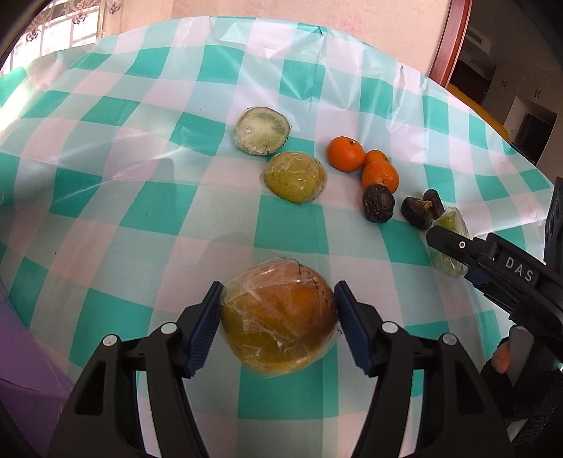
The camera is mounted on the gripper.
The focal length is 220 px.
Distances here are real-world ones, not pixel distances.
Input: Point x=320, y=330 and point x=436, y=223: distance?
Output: I'd say 14.6 cm.
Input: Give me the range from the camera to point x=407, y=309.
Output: About 14.1 cm from the camera.
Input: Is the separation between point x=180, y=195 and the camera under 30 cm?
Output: Yep
